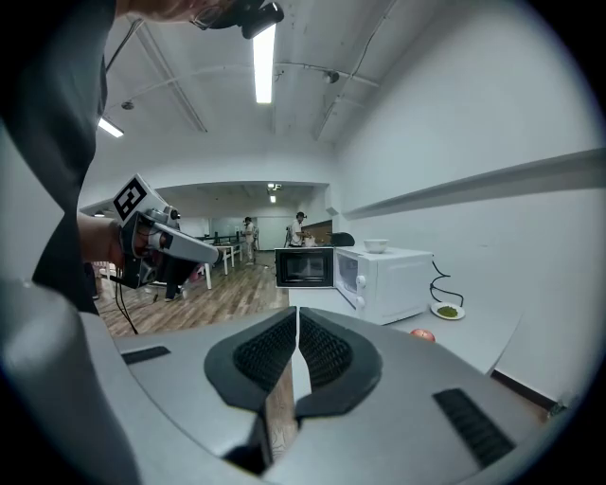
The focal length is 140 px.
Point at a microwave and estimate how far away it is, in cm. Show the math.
Location: (299, 266)
Edges: (276, 267), (332, 267)
Apparent size = 332 - 276 = 56 px
Actual size: about 34.4 cm
Depth = focal length * actual size / apparent size = 140 * 34.4 / 56 = 86.0 cm
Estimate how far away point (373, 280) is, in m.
0.408
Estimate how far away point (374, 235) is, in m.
2.047
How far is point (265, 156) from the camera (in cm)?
268.8
